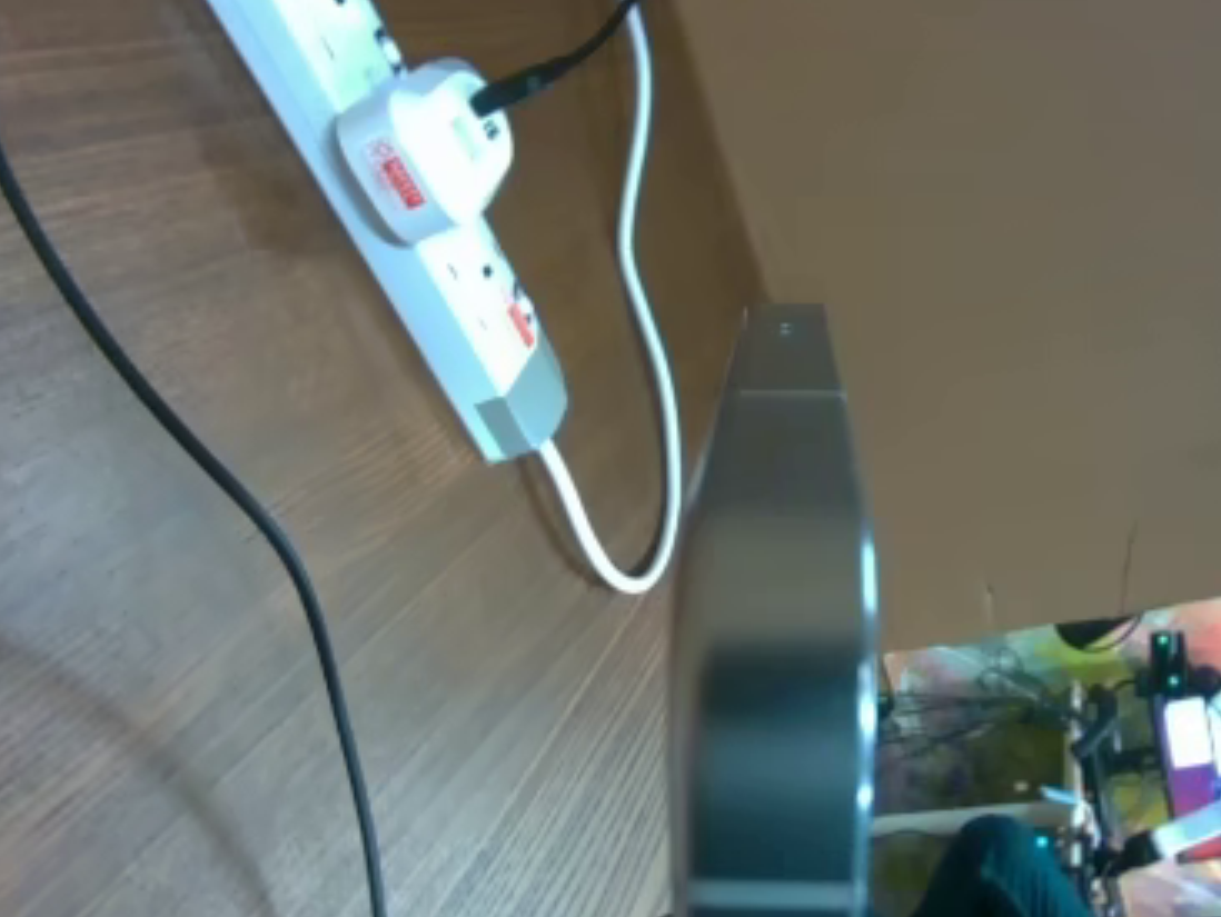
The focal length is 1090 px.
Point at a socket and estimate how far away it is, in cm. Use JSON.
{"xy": [311, 38], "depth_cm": 35.9}
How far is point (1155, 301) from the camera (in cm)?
79.7
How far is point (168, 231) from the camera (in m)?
0.325
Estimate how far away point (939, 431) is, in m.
0.882
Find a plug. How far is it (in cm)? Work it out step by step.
Location: (428, 151)
Opposite edges: (363, 189), (493, 114)
Span in pixels = √((493 - 363)² + (189 - 114)²) = 150 px
Actual span ≈ 5.4 cm
Distance = focal length · actual span / span in pixels = 1090 · 5.4 / 150 = 39.2 cm
